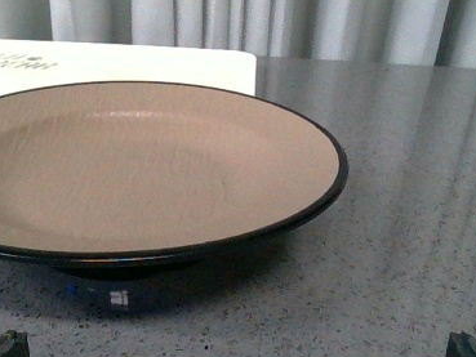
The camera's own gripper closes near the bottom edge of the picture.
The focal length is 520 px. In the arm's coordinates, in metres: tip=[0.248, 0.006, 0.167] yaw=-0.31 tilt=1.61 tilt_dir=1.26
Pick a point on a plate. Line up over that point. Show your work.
Plate: pixel (114, 163)
Going straight down, the gripper lands: below the image
Offset right in the image: about -0.052 m
Offset up in the image: about 0.215 m
Image right, in the arm's axes = (cos(yaw), sin(yaw)) = (cos(-0.31), sin(-0.31)) = (0.952, -0.305)
Image up, in the arm's axes = (-sin(yaw), cos(yaw)) = (0.305, 0.952)
Move = offset right * image right + offset up * image up = -0.052 * (0.952, -0.305) + 0.215 * (0.305, 0.952) = (0.016, 0.221) m
Goal = tip + move = (0.248, 0.006) + (0.016, 0.221) = (0.264, 0.227) m
Distance to move = sqrt(0.016^2 + 0.221^2) = 0.222 m
Lined up before the move (within 0.02 m)? 0.222 >= 0.02, so no
